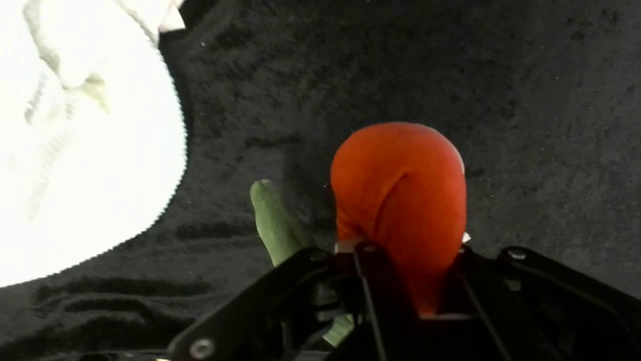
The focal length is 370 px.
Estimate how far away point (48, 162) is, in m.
0.25
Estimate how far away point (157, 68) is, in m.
0.25
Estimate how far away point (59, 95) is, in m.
0.24
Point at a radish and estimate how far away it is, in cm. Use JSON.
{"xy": [400, 186], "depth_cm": 12.7}
